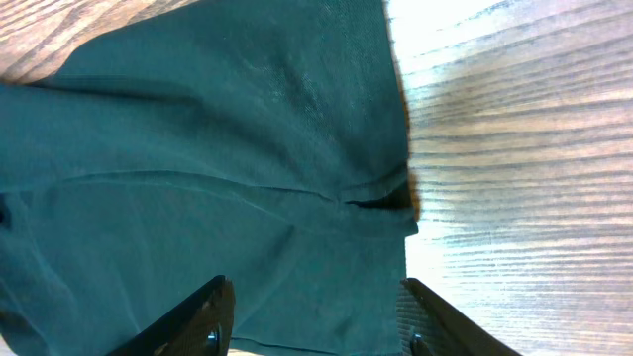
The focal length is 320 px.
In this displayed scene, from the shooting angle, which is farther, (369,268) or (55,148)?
(55,148)

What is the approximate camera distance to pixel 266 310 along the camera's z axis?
27.0cm

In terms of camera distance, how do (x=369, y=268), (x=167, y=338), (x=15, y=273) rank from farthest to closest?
(x=15, y=273) > (x=369, y=268) > (x=167, y=338)

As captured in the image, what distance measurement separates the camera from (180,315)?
67 mm

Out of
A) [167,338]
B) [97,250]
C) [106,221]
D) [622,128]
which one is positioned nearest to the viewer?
[167,338]

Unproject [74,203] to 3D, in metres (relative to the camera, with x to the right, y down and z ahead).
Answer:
(-0.225, 0.023, 0.295)

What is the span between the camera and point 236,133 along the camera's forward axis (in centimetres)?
20.3

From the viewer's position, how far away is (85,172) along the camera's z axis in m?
0.268

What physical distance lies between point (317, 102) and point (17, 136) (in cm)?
26.6

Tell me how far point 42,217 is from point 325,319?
298mm

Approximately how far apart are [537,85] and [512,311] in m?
0.141

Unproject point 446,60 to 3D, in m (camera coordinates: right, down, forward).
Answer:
(0.067, -0.061, 0.165)

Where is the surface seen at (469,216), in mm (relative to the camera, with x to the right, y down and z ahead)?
(91, 23, 192)

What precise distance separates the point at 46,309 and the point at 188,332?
43.8 cm

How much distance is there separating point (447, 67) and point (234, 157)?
0.136 metres

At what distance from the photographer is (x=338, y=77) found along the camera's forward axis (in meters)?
0.177

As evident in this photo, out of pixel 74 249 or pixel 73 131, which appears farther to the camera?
pixel 74 249

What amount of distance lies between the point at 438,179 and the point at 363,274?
0.287 feet

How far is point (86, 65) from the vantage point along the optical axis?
224mm

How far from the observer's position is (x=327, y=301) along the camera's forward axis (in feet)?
0.812

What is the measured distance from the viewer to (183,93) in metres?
0.206

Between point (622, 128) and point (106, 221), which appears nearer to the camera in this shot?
point (622, 128)

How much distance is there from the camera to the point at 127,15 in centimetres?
21.1
